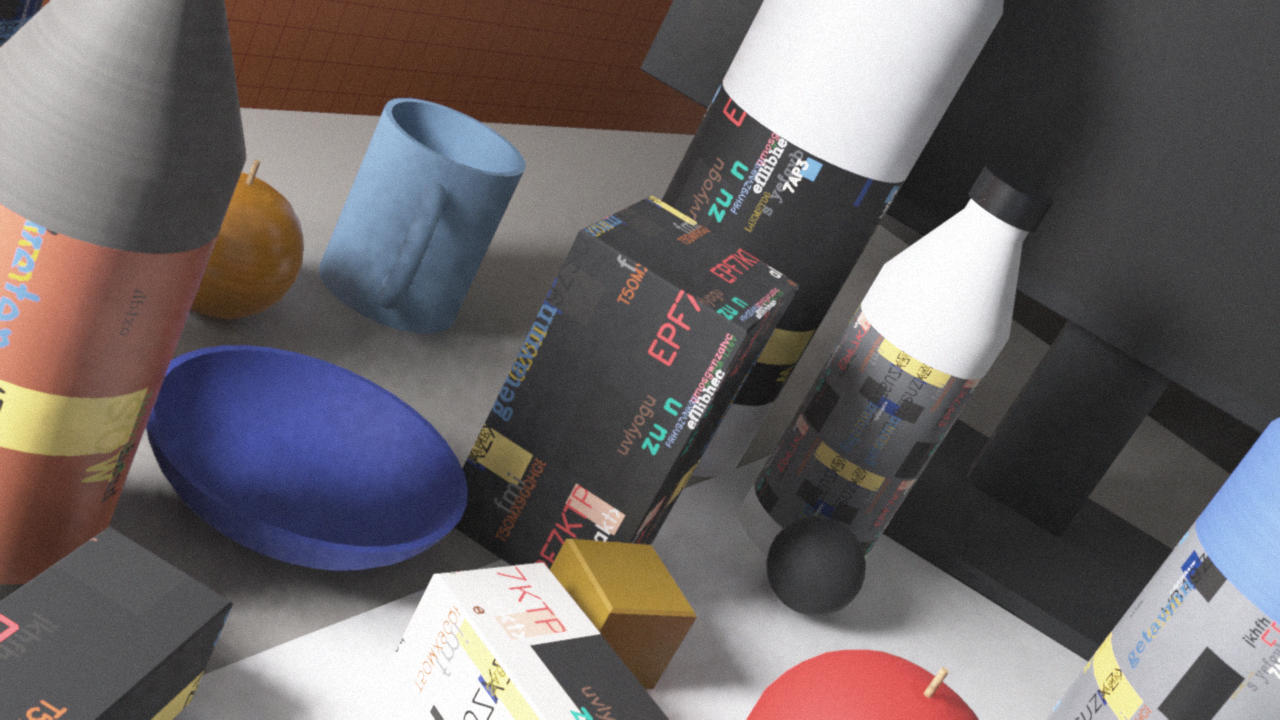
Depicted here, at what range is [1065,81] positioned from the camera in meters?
0.688

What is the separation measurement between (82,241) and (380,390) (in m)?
0.202

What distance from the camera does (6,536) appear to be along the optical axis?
38.6 cm

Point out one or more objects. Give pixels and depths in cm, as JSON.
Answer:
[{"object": "cube", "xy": [627, 601], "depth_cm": 48.2}, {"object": "monitor", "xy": [1108, 257], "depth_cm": 70.3}]

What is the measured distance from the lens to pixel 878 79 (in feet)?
1.884

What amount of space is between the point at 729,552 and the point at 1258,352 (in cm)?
27.7

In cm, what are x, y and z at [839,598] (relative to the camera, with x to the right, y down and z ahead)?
(7.8, 9.4, 58.0)

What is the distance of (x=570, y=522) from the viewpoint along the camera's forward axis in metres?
0.521

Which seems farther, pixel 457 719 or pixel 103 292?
pixel 457 719

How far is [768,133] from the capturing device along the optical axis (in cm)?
59.2

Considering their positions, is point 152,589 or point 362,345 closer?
point 152,589

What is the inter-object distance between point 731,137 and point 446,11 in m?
0.407

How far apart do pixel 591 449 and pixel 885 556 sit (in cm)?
21.8

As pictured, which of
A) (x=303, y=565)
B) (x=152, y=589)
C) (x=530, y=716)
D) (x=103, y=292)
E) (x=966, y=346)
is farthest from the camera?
(x=966, y=346)

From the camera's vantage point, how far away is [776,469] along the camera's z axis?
625mm

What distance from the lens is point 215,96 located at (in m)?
0.355

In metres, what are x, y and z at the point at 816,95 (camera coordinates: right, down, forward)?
(0.069, -0.104, 0.580)

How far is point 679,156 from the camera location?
42.00 inches
